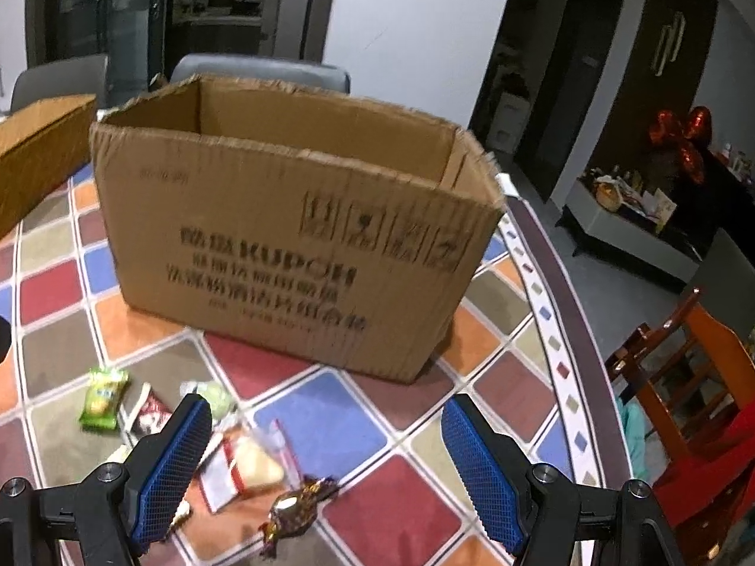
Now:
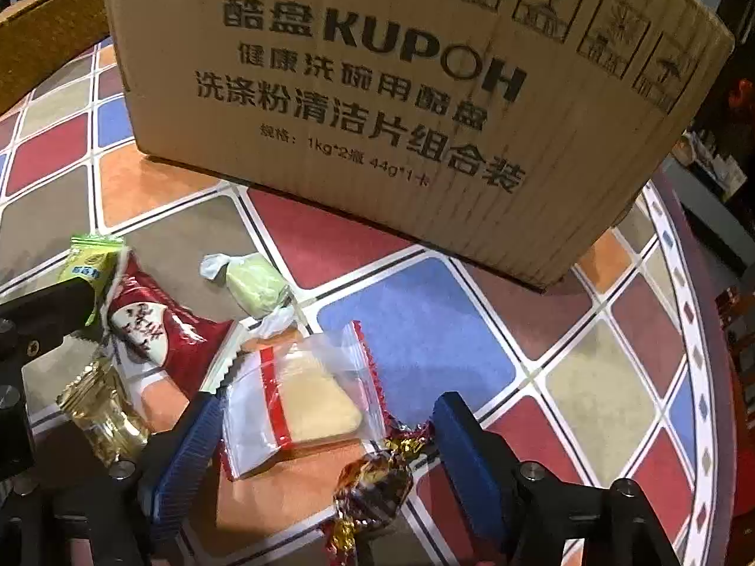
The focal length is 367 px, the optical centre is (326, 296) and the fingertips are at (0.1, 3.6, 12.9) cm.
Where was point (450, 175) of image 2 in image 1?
[325, 326]
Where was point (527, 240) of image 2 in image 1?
[381, 357]
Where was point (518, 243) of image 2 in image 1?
[377, 359]
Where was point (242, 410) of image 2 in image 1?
[214, 472]
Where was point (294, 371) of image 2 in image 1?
[242, 448]
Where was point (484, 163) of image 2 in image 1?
[343, 318]
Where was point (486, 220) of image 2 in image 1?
[353, 348]
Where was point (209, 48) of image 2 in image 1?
[173, 253]
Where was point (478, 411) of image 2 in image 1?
[359, 466]
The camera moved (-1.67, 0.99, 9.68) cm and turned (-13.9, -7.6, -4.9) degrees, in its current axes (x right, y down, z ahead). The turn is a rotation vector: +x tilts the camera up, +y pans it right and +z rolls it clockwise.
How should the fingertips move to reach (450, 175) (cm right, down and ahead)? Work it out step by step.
In image 1: (325, 326)
Lens distortion: too large to triangulate
Depth by eye ≈ 12.7 cm
Right of the camera ≈ 4.7 cm
Down from the camera ≈ -4.5 cm
From the fingertips = (right, down, depth) − fingertips = (4.7, -4.5, 12.7) − (0.1, 3.6, 12.9) = (4.6, -8.1, -0.2) cm
Is that point where the fingertips would close? no
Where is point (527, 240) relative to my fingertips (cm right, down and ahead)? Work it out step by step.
In image 1: (381, 357)
Lens distortion: too large to triangulate
Depth by eye ≈ 13.7 cm
Right of the camera ≈ 8.5 cm
Down from the camera ≈ -2.4 cm
From the fingertips = (right, down, depth) − fingertips = (8.5, -2.4, 13.7) − (0.1, 3.6, 12.9) = (8.4, -6.0, 0.8) cm
Is that point where the fingertips would close? no
